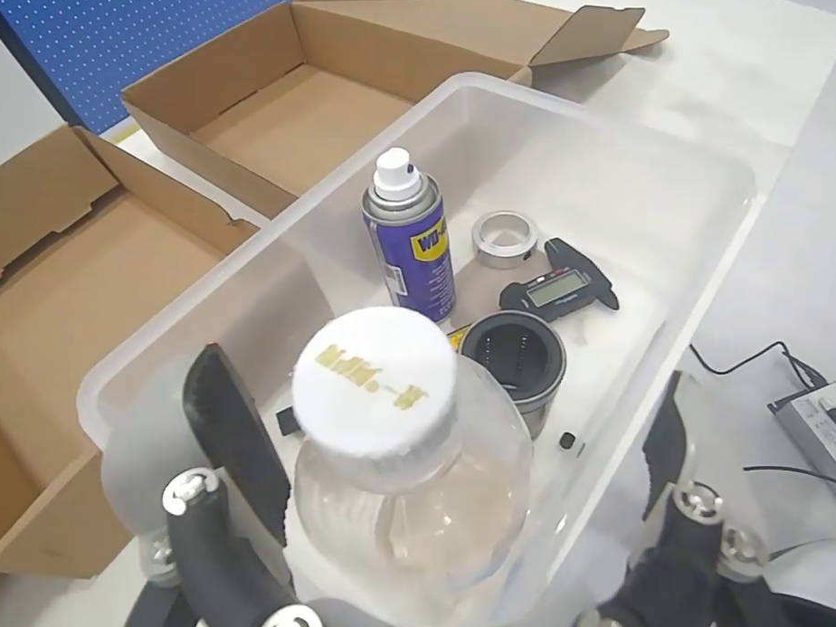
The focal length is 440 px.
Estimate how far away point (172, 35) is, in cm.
193.7
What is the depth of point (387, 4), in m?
0.523
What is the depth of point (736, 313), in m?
1.146
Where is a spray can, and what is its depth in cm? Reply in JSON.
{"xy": [404, 216], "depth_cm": 22.2}
